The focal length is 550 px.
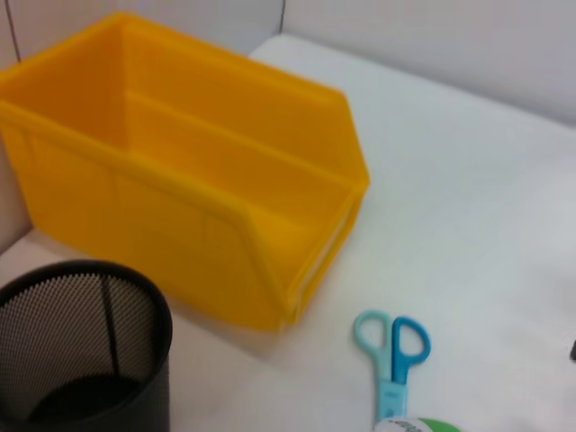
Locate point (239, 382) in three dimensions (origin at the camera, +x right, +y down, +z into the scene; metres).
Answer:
(-0.026, 0.102, 0.340)

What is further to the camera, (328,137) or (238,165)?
(238,165)

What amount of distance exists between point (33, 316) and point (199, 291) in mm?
110

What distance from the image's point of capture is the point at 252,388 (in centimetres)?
33.9

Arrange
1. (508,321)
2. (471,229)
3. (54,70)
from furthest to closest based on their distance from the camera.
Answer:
(471,229) → (508,321) → (54,70)

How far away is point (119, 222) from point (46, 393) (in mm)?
105

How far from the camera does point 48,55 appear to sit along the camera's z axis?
14.03 inches

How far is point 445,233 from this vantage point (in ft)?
1.522

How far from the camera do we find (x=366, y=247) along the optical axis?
0.440m

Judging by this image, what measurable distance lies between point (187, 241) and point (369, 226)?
18.8cm

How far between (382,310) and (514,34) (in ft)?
1.254

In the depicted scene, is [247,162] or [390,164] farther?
[390,164]

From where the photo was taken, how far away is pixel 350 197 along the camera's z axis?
38.4 centimetres

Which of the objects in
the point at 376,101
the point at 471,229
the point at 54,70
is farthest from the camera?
the point at 376,101

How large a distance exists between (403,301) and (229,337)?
0.133 meters

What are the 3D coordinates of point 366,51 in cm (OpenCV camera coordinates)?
(10.4, -20.4, 67.5)

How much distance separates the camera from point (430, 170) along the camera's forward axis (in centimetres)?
52.6

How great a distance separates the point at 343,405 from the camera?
339 millimetres

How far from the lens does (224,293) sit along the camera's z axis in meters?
0.340

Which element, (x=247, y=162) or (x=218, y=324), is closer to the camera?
(x=218, y=324)

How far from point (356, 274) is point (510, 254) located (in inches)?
5.40

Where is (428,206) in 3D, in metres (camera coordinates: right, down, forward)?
(0.130, -0.011, 0.487)

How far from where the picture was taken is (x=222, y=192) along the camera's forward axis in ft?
1.504
